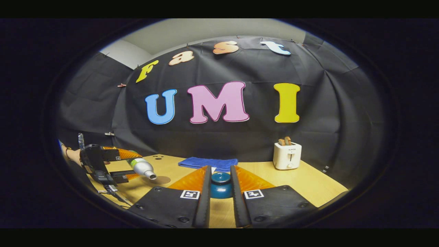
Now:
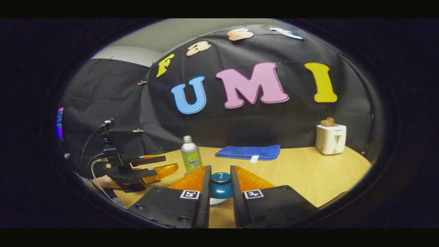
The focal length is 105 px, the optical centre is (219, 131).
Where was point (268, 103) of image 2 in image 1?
[229, 121]
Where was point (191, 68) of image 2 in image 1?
[168, 79]
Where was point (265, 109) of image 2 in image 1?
[226, 126]
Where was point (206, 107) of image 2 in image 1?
[173, 120]
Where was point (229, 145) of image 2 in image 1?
[192, 156]
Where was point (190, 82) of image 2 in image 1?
[163, 94]
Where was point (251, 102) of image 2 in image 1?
[214, 119]
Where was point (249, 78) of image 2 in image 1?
[216, 96]
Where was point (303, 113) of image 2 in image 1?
[264, 131]
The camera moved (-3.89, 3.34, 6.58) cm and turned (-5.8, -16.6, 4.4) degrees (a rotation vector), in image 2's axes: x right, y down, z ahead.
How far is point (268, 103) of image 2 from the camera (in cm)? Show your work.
Match in image 1: (229, 121)
Lens distortion: too large to triangulate
Depth by eye ≈ 48.3 cm
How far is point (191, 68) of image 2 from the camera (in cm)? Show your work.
Match in image 1: (168, 79)
Lens distortion: too large to triangulate
Depth by eye ≈ 59.2 cm
